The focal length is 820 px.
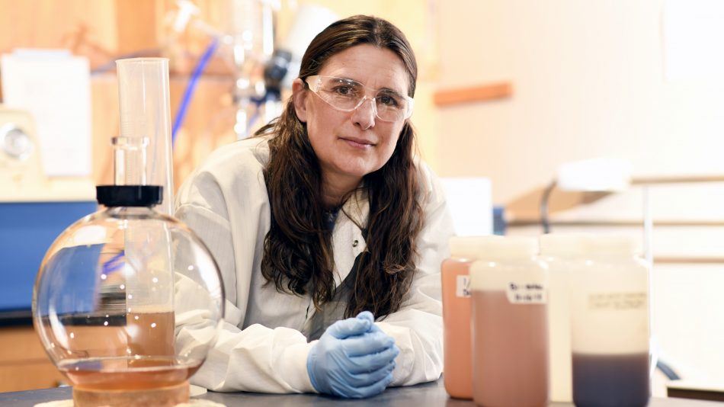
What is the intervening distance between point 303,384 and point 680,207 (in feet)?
7.82

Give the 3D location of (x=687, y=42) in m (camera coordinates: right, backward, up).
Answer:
(1.22, -3.07, 0.60)

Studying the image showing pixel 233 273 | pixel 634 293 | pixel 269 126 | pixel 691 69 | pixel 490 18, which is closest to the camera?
pixel 634 293

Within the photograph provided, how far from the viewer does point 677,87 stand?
10.2 feet

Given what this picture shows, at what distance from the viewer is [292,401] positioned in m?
1.04

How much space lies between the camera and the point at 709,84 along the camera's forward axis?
9.93 feet

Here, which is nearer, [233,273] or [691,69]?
[233,273]

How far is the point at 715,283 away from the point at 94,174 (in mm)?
2308

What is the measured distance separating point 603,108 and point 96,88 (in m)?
2.00

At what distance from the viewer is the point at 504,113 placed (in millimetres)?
3688

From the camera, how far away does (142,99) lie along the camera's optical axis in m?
1.15

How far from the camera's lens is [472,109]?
384cm

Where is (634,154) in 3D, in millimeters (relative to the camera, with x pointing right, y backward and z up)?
(1075, -3238, 194)

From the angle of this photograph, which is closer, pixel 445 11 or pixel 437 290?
pixel 437 290

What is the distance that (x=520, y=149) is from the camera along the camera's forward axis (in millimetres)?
3625

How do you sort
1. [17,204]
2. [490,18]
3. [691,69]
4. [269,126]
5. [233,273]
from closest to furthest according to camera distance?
[233,273]
[269,126]
[17,204]
[691,69]
[490,18]

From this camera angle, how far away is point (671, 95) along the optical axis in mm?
3127

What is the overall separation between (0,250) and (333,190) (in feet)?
3.65

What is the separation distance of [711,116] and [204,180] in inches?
88.3

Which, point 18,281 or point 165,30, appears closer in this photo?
point 18,281

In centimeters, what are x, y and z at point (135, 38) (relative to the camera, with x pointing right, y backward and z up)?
(-87, -317, 64)

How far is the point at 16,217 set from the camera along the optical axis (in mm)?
2240

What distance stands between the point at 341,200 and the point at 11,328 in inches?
46.4
